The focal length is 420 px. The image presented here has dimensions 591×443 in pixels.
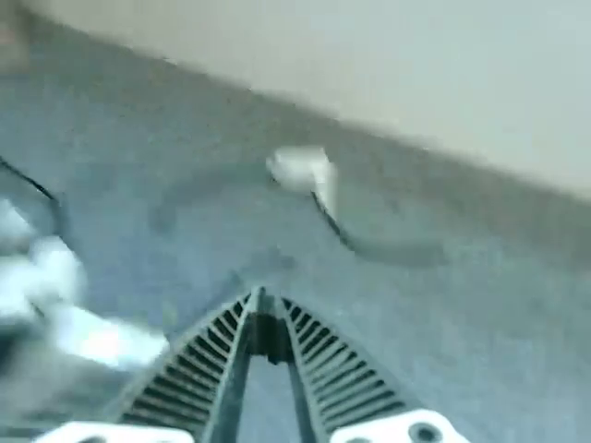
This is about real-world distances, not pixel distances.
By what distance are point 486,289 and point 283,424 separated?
17.8 centimetres

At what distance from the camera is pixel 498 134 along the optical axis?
0.429 m

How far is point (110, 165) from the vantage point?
355 mm

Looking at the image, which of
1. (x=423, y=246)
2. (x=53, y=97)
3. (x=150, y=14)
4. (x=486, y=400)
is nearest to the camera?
(x=486, y=400)

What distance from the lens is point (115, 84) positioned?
1.366 ft

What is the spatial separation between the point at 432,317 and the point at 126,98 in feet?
1.123

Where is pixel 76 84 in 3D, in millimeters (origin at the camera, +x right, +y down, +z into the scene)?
(-226, -135, 412)

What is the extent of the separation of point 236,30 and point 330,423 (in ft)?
1.590

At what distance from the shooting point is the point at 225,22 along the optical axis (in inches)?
18.77

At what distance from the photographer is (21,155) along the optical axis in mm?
354

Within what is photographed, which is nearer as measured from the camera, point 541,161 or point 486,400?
point 486,400

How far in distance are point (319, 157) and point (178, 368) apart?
12.13 inches

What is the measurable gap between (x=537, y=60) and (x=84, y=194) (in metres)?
0.399

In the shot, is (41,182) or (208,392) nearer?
(208,392)

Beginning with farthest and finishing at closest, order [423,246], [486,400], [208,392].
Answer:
[423,246] > [486,400] > [208,392]

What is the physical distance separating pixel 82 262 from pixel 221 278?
100mm

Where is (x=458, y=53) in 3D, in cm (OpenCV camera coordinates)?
(14.2, -15.7, 38.9)

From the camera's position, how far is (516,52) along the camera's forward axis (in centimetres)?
36.5

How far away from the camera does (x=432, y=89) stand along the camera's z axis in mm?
428

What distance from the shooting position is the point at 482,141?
0.440 m

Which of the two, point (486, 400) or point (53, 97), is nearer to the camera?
point (486, 400)

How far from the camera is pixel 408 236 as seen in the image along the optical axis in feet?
1.109

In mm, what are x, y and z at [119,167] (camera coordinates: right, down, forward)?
(-158, -46, 355)
